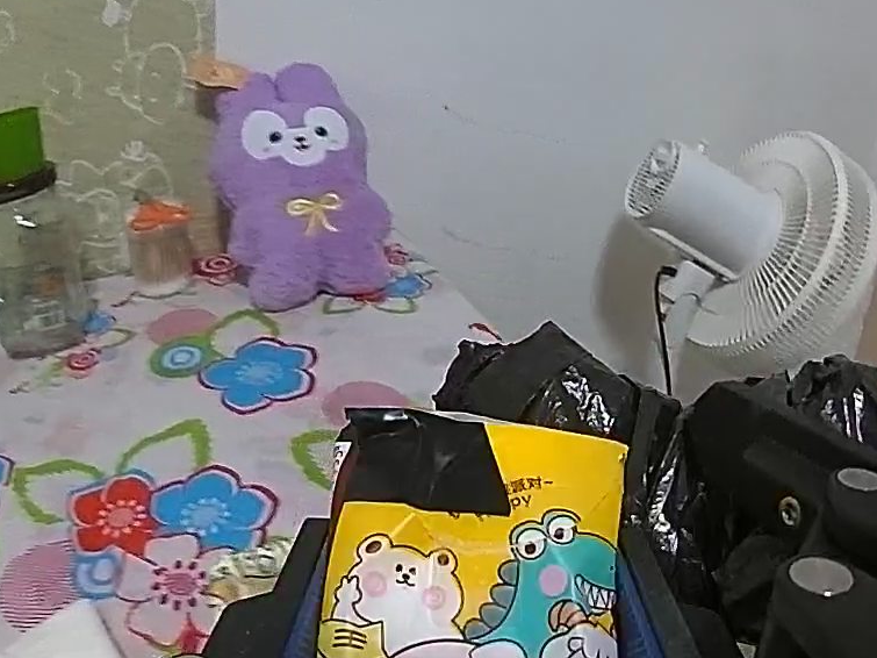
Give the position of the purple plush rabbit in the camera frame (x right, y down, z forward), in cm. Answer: (-14.4, -15.3, 54.7)
